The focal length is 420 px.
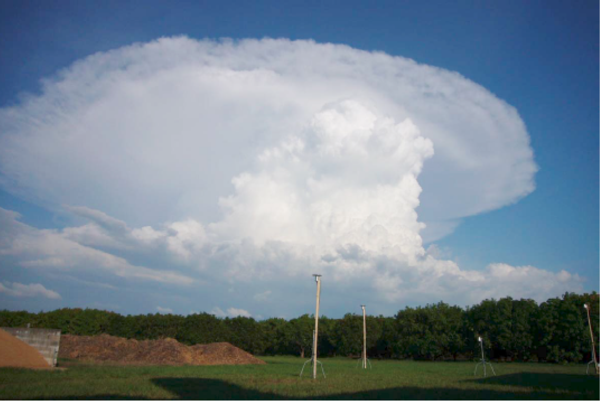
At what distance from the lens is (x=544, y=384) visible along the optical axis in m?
20.5

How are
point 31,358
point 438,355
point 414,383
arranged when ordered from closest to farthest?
point 414,383
point 31,358
point 438,355

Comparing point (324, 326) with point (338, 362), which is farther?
point (324, 326)

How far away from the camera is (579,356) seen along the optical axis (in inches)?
1774

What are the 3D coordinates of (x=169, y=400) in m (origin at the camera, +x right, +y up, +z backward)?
(-4.51, -6.90, -14.48)

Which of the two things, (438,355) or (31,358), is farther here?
(438,355)

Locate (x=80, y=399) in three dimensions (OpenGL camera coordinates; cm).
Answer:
(-734, -666, -1402)

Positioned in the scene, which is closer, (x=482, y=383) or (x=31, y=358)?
(x=482, y=383)

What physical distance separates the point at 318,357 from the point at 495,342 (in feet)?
90.3

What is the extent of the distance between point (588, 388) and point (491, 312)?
36561mm

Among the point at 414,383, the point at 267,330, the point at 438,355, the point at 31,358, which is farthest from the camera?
the point at 267,330

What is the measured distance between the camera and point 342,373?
28516mm

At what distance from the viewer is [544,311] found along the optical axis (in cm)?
4947

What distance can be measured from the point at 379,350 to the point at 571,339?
87.1 feet

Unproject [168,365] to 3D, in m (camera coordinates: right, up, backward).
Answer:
(-10.92, -13.72, -34.88)

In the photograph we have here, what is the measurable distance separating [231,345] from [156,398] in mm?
31041

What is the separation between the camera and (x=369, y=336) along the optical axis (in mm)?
62812

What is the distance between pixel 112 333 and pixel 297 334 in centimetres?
2898

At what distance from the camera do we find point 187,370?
29344 mm

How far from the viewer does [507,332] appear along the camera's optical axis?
50469 millimetres

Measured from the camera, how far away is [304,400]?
15.0 metres

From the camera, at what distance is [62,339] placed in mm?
47094

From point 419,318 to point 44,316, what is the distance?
58355 millimetres
